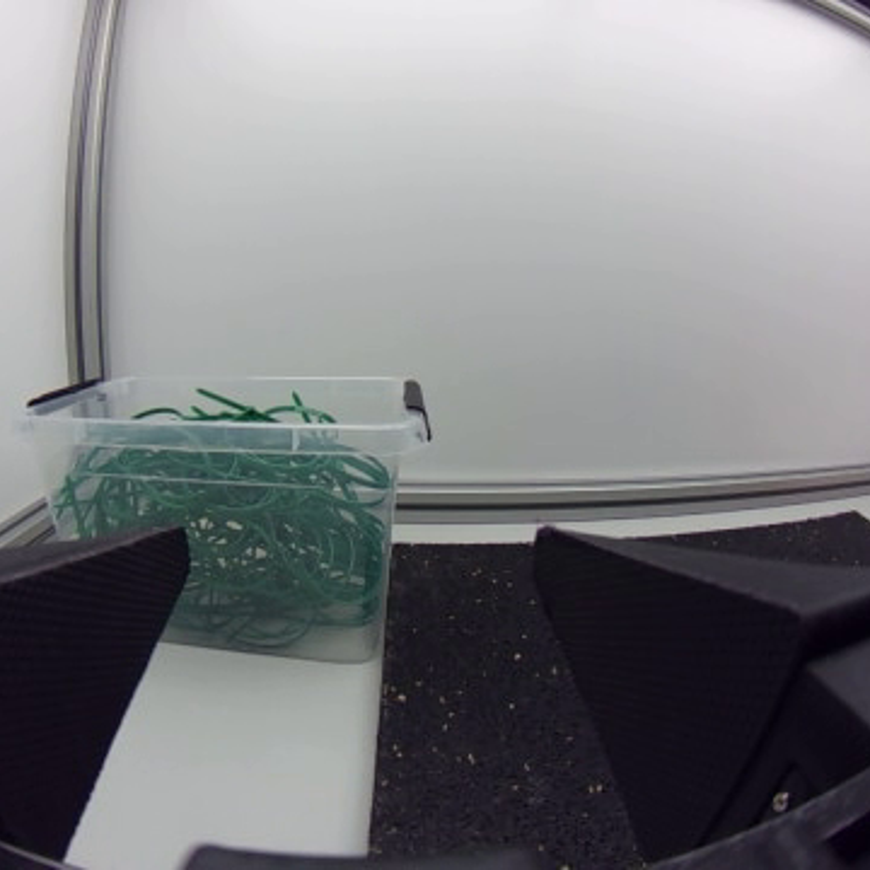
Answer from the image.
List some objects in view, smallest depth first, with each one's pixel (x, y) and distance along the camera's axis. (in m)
clear plastic bin: [283, 491], 0.318 m
green cable: [286, 544], 0.330 m

